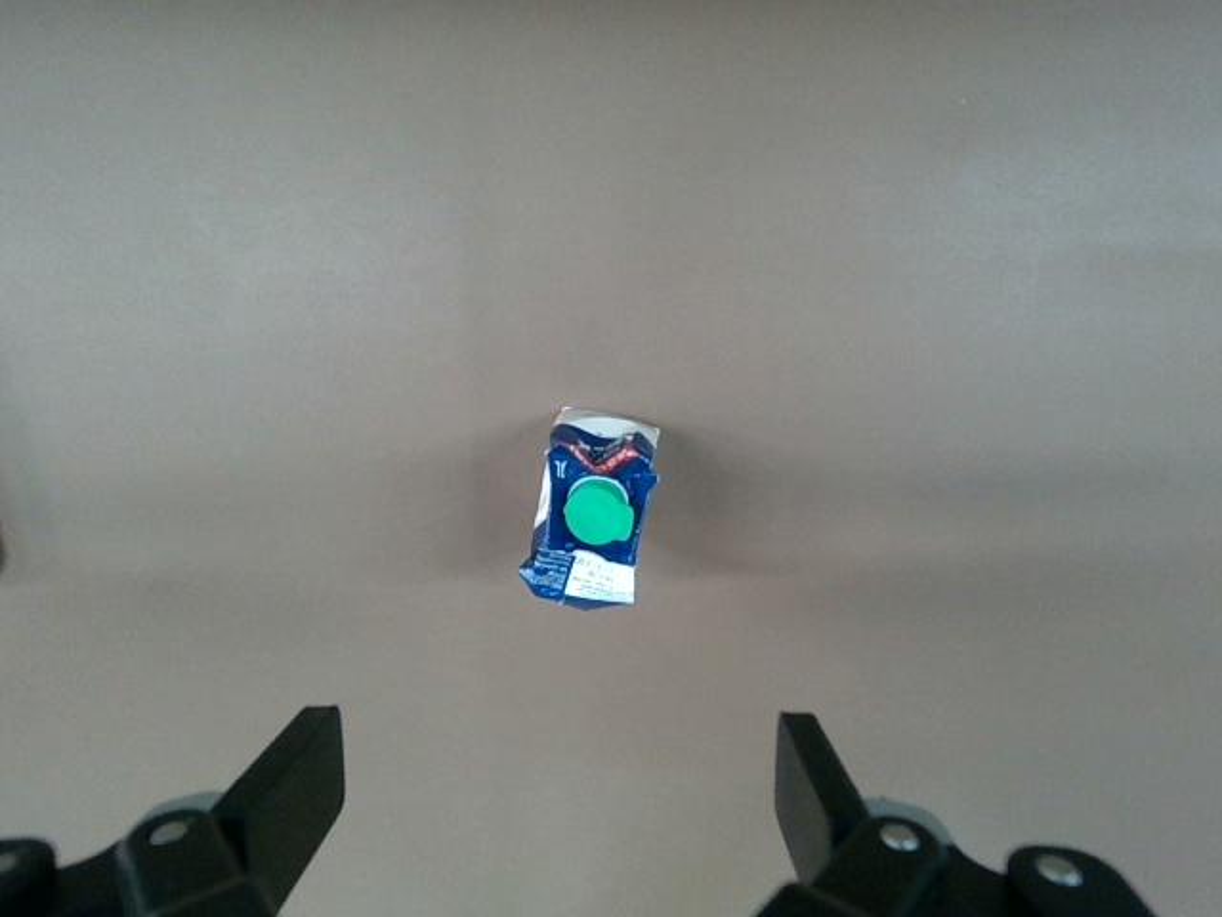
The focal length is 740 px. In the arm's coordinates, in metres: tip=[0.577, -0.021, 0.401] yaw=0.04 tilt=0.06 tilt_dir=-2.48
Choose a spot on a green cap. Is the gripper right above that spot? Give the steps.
Green cap: pixel (600, 516)
Where the gripper would land: (608, 519)
Gap right in the picture ~ -0.004 m
Gap up in the picture ~ 0.001 m
Picture right, in the arm's axes = (cos(yaw), sin(yaw)) = (cos(0.04), sin(0.04)) = (0.999, 0.040)
Picture up, in the arm's axes = (-sin(yaw), cos(yaw)) = (-0.040, 0.999)
Move = gap right * picture right + gap up * picture up = -0.004 * (0.999, 0.040) + 0.001 * (-0.040, 0.999) = (-0.004, 0.001) m
New position = tip + move = (0.577, -0.021) + (-0.004, 0.001) = (0.573, -0.020) m
Length of the move = sqrt((-0.004)**2 + 0.001**2) = 0.004 m
Lined up (within 0.02 m)? 0.004 < 0.02, so yes
